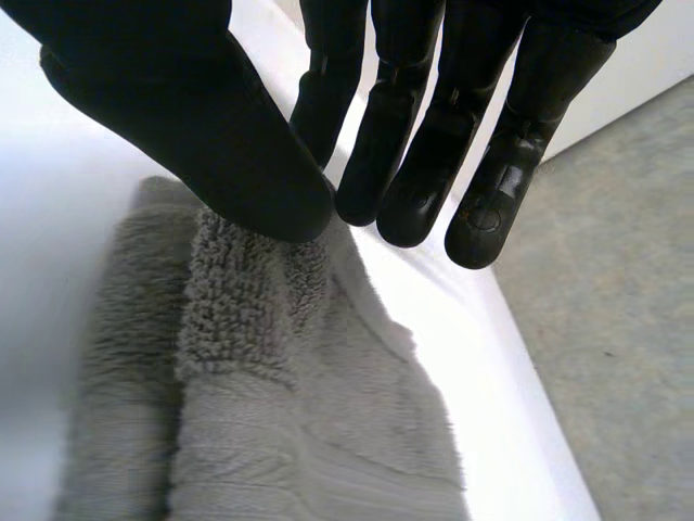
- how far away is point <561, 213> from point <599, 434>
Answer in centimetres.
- 35.4 cm.
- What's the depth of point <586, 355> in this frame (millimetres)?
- 609 mm.
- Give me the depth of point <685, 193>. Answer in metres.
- 0.618 m.
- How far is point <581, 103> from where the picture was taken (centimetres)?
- 69.6 cm.
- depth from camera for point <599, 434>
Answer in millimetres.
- 558 mm.
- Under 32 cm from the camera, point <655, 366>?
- No.
